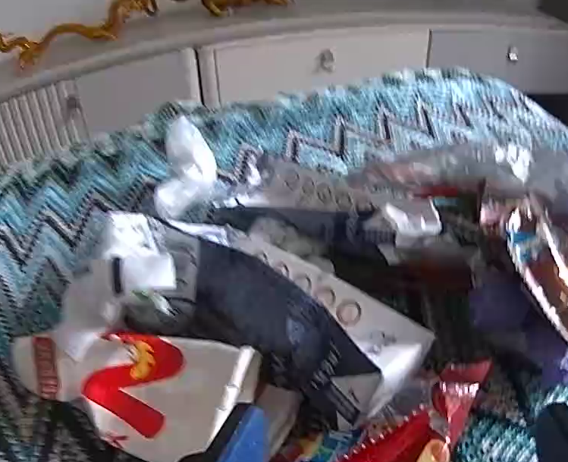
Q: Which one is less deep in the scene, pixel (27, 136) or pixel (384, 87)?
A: Pixel (384, 87).
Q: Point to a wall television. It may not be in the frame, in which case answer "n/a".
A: n/a
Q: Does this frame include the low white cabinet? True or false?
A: True.
